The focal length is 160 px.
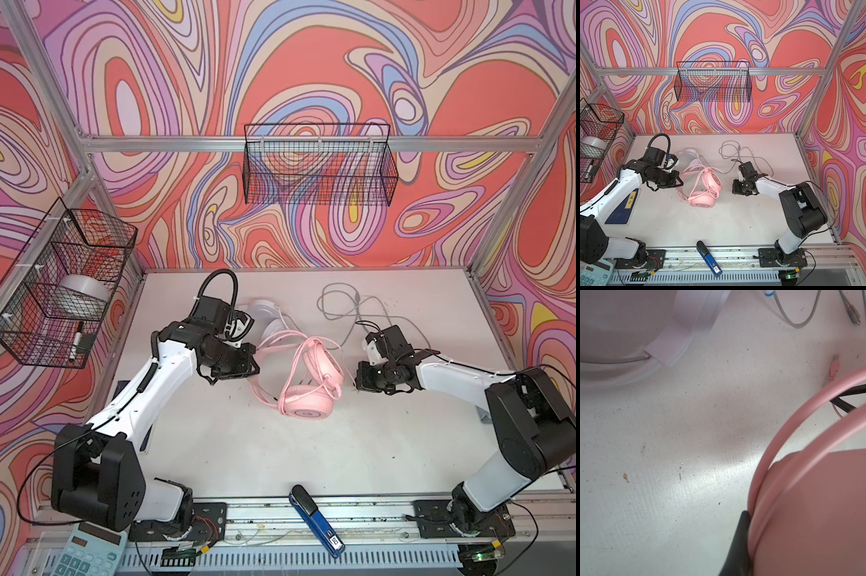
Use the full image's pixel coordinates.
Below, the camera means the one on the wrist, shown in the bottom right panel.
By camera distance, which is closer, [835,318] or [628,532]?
[628,532]

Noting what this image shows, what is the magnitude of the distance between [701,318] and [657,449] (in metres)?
0.143

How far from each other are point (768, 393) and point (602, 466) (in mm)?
225

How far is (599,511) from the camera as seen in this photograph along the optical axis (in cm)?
20.2

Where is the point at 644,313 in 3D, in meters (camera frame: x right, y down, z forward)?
(-0.079, -0.117, 0.184)

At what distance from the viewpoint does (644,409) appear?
199mm

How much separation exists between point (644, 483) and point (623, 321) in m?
0.164

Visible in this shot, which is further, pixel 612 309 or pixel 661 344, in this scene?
pixel 612 309

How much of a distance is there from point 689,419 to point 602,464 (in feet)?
0.321

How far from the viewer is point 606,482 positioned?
0.655ft

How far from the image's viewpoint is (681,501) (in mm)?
230

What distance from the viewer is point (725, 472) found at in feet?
0.805

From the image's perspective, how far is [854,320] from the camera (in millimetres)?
283

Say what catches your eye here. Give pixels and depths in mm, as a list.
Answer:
- free pink plug (833, 369): 287 mm

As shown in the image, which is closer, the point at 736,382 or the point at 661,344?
the point at 661,344

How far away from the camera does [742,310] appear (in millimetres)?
214

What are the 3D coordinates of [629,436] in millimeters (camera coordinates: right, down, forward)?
(-100, 3, 199)

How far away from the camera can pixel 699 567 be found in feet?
0.841
